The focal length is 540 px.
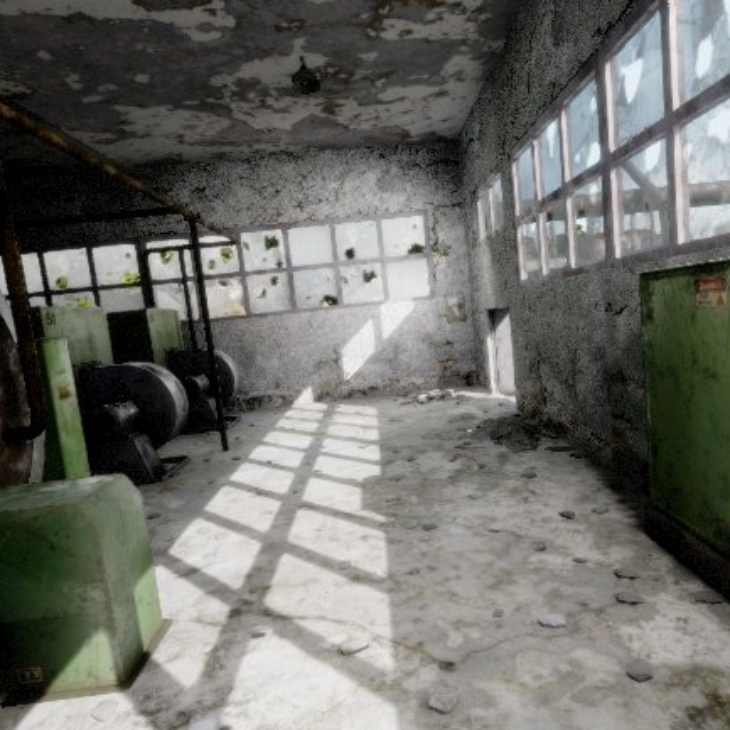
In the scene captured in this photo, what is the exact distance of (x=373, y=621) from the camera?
4.15m

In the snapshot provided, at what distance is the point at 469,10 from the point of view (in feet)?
28.0

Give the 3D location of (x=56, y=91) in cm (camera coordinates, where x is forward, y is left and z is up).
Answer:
(1025, 553, 492)

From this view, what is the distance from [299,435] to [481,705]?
8.51 metres

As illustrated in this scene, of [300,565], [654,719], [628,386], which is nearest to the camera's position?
[654,719]

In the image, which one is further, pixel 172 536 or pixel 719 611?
pixel 172 536

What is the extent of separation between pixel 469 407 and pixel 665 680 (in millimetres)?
9311

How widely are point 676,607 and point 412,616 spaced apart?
1.96 m

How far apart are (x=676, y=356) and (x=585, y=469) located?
323 cm

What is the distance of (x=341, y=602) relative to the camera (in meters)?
4.49

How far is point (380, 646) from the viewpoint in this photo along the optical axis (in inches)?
150

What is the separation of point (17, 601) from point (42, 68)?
356 inches

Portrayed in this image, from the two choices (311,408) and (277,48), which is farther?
(311,408)

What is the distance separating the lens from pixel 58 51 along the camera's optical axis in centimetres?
886

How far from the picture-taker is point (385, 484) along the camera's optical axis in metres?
7.45

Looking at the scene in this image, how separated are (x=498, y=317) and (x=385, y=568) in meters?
9.62

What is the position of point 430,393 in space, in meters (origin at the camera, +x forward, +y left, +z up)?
(14.87, -1.86, -0.81)

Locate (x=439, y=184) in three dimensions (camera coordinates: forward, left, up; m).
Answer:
(15.07, -2.11, 5.02)

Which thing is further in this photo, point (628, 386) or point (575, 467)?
point (575, 467)

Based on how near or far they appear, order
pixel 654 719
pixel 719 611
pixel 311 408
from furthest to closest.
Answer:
pixel 311 408 → pixel 719 611 → pixel 654 719

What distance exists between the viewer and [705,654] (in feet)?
10.7

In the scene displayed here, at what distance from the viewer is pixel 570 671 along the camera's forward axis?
3.29 meters

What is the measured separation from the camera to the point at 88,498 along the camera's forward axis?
3845 mm
